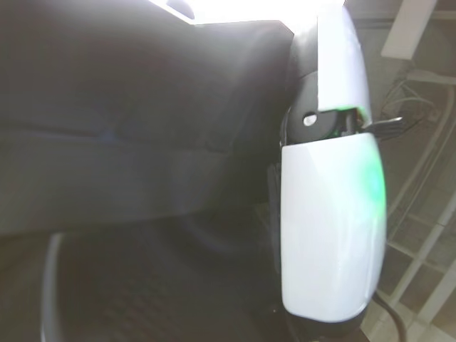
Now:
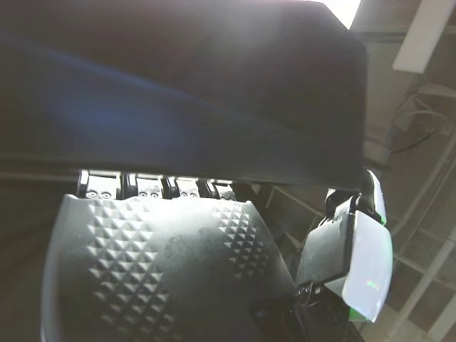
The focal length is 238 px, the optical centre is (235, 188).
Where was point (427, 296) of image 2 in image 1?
[417, 279]
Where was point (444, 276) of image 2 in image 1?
[433, 260]
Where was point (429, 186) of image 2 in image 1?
[418, 172]
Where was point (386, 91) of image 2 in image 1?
[375, 78]
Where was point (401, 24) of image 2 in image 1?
[389, 10]
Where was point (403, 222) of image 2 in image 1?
[393, 209]
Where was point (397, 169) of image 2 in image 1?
[386, 157]
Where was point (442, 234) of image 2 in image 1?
[431, 219]
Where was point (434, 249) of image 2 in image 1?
[424, 233]
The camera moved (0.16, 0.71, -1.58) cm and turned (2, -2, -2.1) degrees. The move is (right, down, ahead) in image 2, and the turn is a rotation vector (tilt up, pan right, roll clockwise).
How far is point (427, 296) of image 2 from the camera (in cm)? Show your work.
Same point in image 1: (417, 279)
Lens distortion: too large to triangulate
Depth by eye ≈ 191.9 cm
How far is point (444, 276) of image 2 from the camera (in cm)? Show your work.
Same point in image 1: (433, 260)
Lens distortion: too large to triangulate
Depth by eye ≈ 183.5 cm
